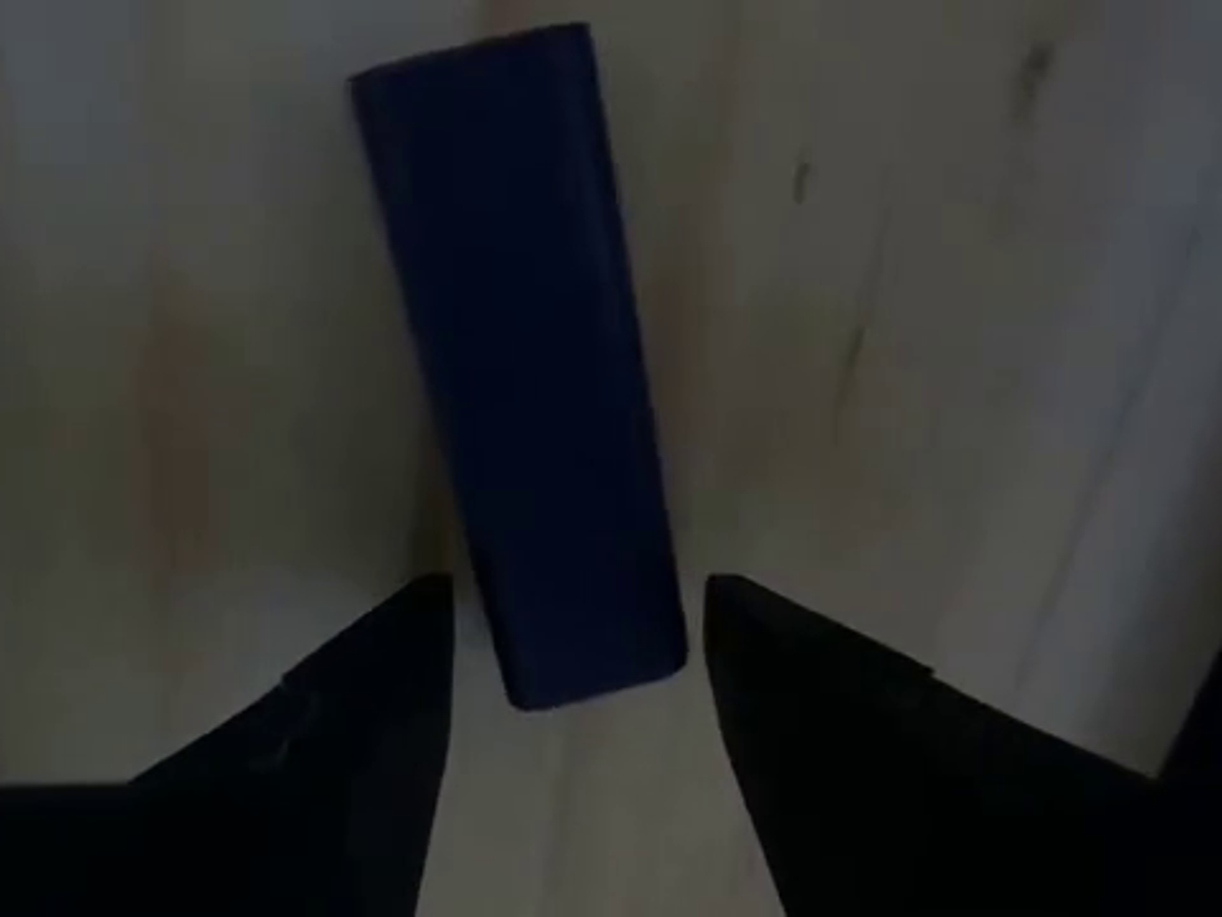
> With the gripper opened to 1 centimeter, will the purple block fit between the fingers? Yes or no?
no
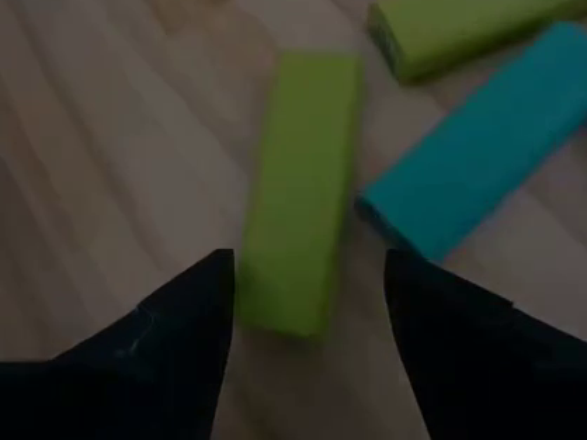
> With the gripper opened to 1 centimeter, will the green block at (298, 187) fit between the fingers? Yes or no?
no
